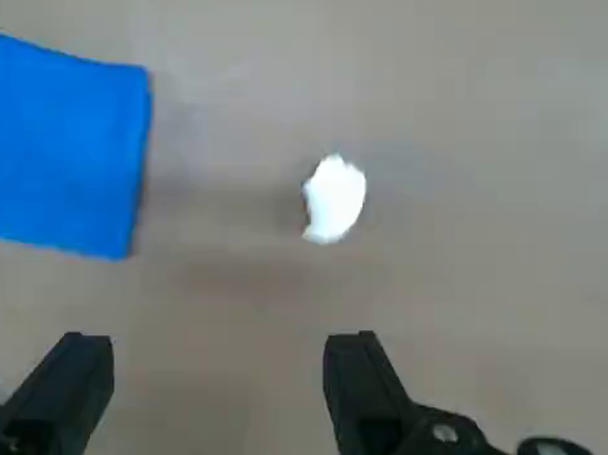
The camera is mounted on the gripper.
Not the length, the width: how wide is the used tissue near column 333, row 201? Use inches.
2.4
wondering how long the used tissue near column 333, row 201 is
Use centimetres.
8.7
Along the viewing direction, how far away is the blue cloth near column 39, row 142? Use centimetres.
45.6
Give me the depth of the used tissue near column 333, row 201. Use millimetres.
472
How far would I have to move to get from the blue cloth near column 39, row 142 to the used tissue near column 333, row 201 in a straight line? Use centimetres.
27.9
